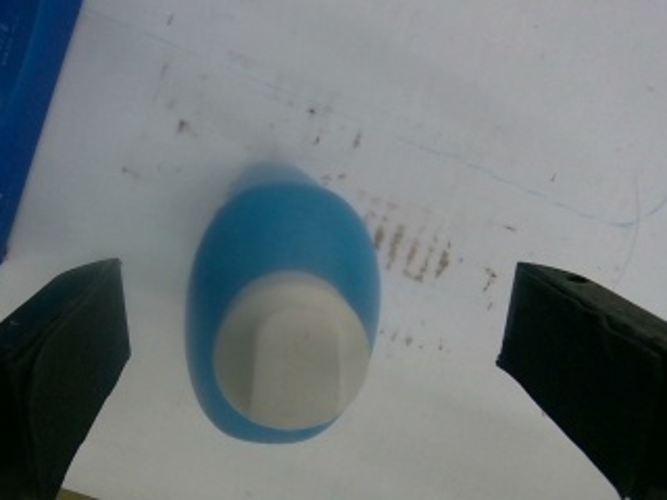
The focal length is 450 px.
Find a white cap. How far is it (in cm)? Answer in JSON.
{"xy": [292, 348], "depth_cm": 8.9}
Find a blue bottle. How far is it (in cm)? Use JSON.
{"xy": [282, 307], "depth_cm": 9.0}
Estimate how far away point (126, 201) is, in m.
0.272
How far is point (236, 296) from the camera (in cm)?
9.8
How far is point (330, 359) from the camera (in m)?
0.090
